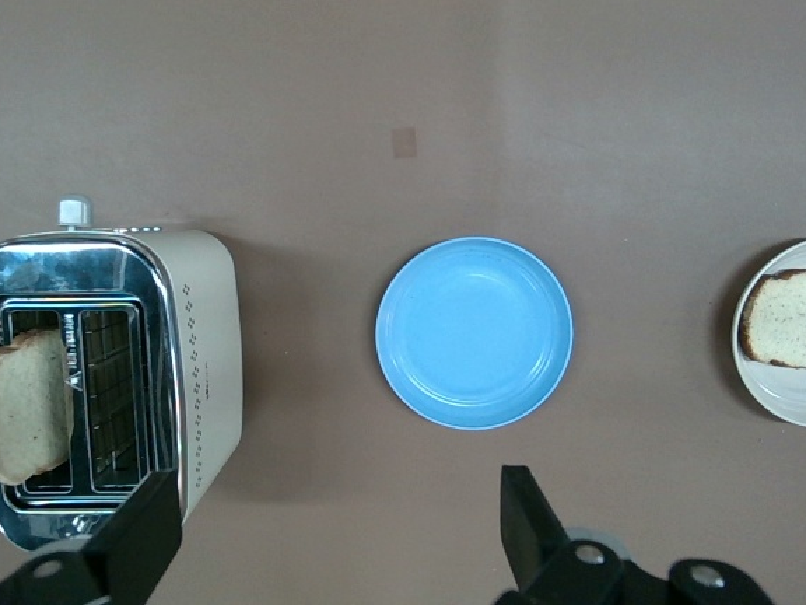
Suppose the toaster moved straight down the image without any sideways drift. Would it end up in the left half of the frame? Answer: yes
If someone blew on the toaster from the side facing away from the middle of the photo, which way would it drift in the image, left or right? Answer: right
